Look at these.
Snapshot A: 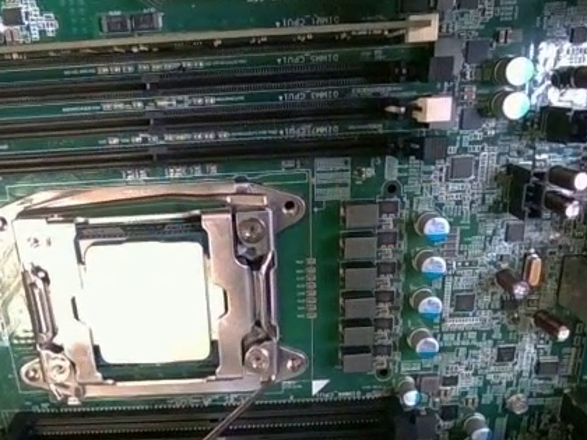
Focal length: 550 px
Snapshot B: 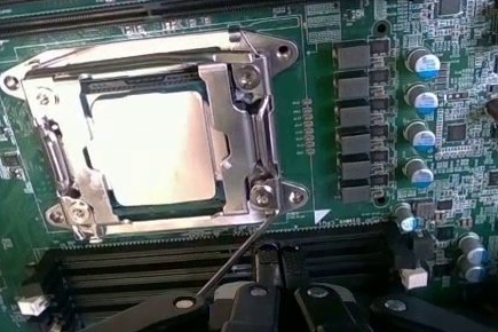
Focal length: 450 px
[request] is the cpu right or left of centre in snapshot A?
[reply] left
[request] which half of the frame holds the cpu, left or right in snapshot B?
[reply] left
